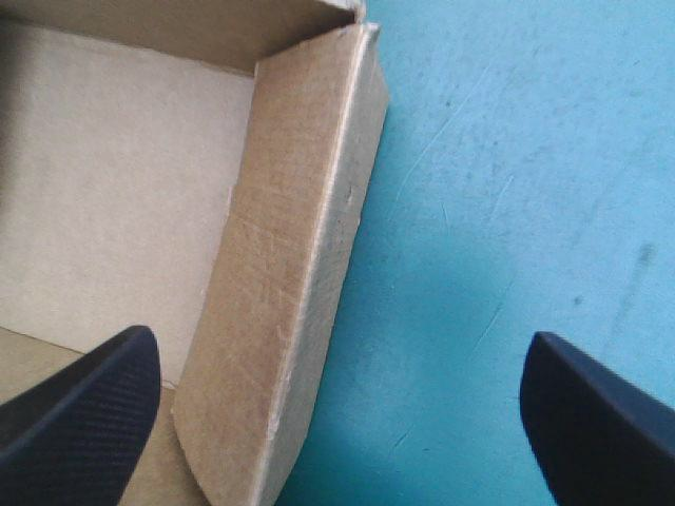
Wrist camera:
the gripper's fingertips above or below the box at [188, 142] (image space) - Below.
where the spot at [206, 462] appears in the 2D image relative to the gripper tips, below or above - Below.
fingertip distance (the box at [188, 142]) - 20.8 cm.
